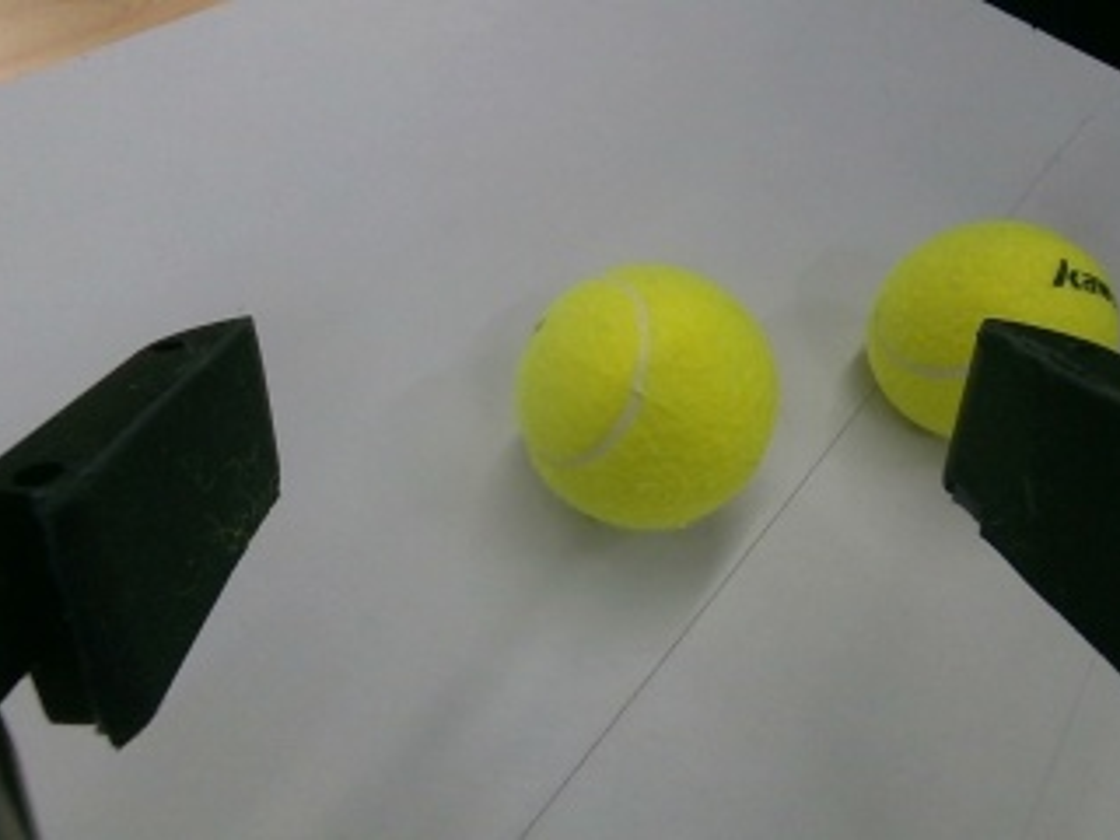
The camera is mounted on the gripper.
Query: Wider than 4 cm? I mean the tennis ball at pixel [649, 386].
Result: yes
